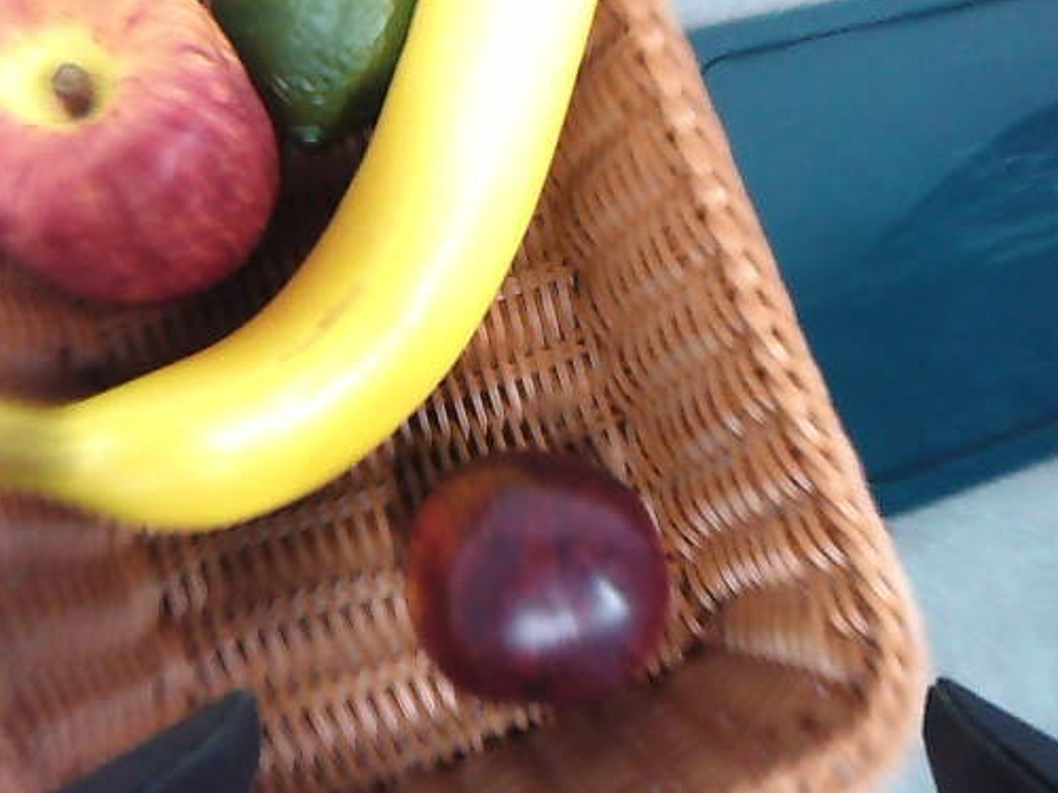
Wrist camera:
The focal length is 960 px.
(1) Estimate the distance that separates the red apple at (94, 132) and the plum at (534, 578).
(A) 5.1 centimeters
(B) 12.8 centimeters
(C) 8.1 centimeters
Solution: B
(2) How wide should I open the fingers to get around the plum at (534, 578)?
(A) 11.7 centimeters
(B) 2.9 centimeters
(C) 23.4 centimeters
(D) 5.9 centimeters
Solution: D
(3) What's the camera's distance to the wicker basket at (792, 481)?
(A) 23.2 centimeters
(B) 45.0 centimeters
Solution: A
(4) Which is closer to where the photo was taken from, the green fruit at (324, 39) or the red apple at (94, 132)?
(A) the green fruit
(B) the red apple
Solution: B
